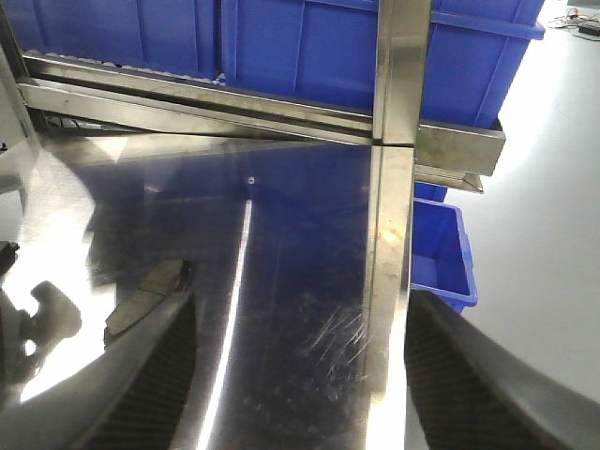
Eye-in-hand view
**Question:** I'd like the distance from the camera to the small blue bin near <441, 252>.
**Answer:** roughly 130.0 cm

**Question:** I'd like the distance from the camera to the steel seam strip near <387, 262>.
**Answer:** roughly 46.9 cm

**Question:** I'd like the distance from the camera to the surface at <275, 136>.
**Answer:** roughly 72.6 cm

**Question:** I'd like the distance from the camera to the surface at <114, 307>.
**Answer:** roughly 43.3 cm

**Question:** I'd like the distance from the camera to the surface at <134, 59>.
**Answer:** roughly 83.5 cm

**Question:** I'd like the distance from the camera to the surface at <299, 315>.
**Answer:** roughly 41.8 cm

